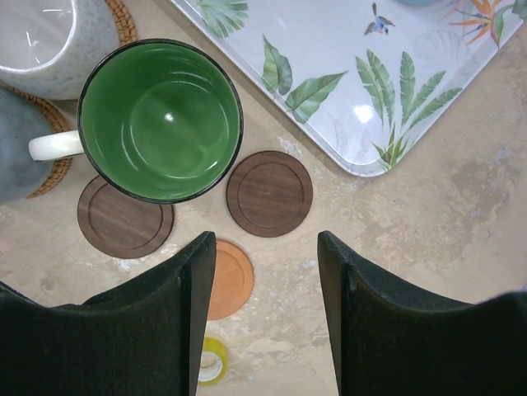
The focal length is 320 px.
<question>sideways offset the white mug at x=53, y=40 vs gripper
No need to be exact.</question>
<answer>18 centimeters to the left.</answer>
<question>How far the fingers are from the dark coaster at x=269, y=187? No need to be exact.</question>
<answer>19 centimeters.</answer>
<question>Does the green cup at x=160, y=117 lie left or right of the jaws?</question>
<answer>Left.</answer>
<question>What's the distance between the gripper's fingertips and the grey cup at x=22, y=123? No need to be exact.</question>
<answer>21 centimeters.</answer>
<question>If the end effector travels 15 centimeters straight along where it's pointed, does it stop short of the white mug at x=53, y=40? Yes or no?</question>
<answer>Yes.</answer>
